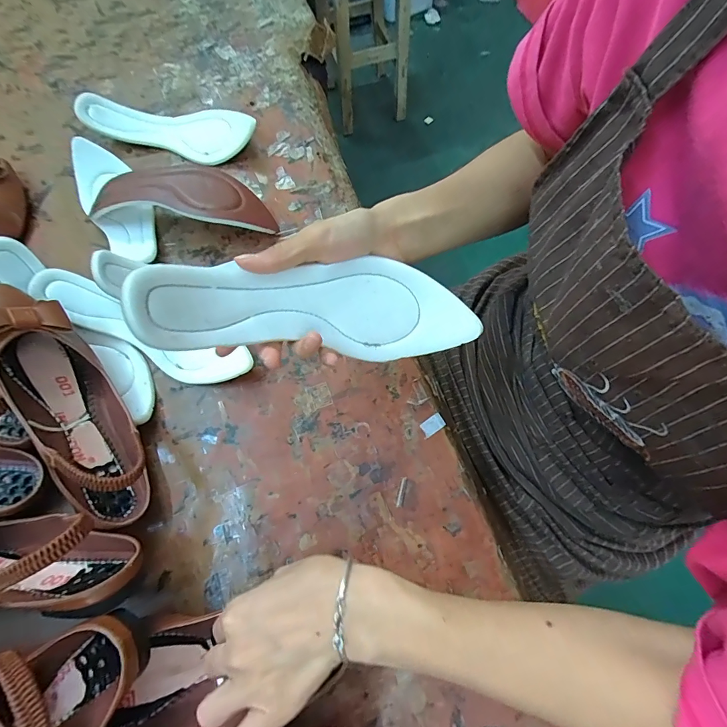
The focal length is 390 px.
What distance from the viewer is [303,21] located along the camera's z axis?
58.9cm

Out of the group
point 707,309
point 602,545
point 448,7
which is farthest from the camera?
point 448,7

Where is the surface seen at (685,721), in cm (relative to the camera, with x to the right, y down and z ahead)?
(16.6, 18.4, 20.0)

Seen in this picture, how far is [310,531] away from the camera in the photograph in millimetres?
367

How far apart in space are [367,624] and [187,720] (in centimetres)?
19.5

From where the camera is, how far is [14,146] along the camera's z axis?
572 mm

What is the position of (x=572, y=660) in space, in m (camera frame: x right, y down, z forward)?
(0.121, 0.172, 0.225)

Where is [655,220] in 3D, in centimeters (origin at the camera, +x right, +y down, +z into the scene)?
(16.3, -8.0, 21.6)

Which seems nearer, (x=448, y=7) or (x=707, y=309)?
(x=707, y=309)

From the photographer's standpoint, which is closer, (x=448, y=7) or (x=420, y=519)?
(x=420, y=519)

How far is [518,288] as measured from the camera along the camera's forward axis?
44.0 centimetres

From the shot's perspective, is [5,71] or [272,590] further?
[5,71]

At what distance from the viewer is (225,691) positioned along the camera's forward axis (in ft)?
0.79

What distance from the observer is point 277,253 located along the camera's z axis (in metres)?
0.26

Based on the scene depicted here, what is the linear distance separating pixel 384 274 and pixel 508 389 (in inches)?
8.21

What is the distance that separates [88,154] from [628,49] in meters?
0.60

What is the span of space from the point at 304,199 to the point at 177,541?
0.41 m

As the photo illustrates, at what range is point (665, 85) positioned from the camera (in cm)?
18.5

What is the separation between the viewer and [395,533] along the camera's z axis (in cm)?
36.4

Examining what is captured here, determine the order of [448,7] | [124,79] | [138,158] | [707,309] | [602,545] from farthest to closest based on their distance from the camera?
[448,7] > [124,79] > [138,158] > [602,545] > [707,309]

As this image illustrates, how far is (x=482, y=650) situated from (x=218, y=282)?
0.929ft

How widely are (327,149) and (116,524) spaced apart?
1.640 ft

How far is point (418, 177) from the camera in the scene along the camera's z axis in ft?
5.11
